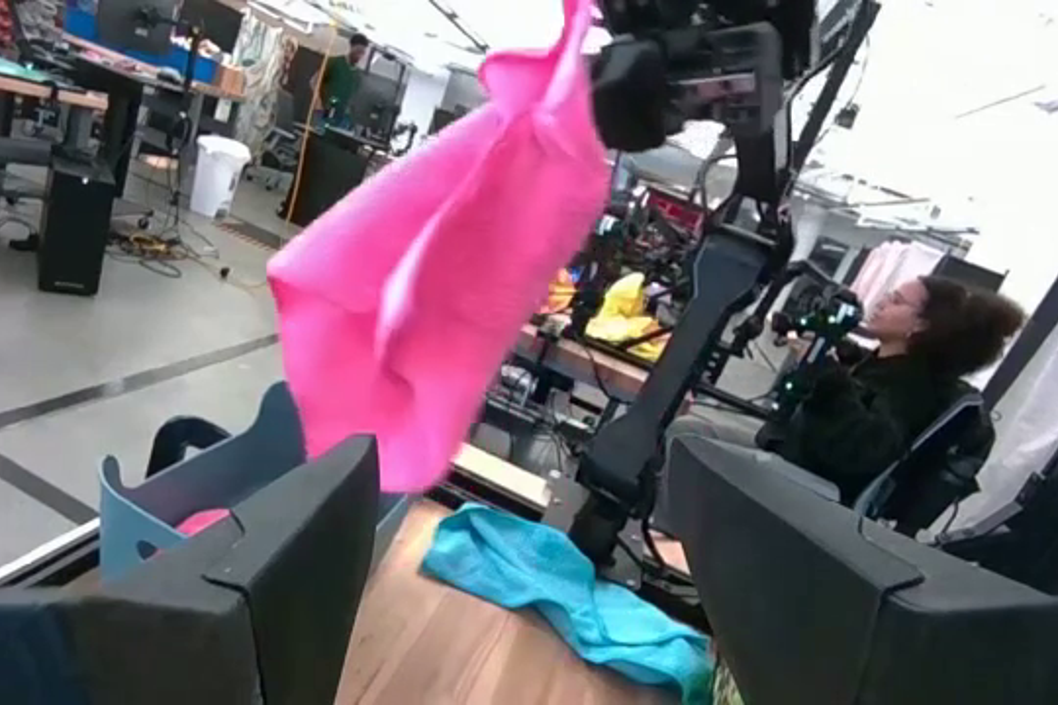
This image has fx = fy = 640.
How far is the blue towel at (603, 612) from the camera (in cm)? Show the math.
Real size ≈ 29.9 cm
Opposite edges: (442, 524), (710, 670)
Size in pixels = √((710 - 442)² + (670 - 524)²) = 305 px
Distance from the camera = focal length × real size / size in pixels = 640 × 29.9 / 305 = 62.7 cm
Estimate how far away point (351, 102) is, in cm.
539.1
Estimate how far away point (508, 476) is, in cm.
86.6
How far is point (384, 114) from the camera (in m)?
5.402
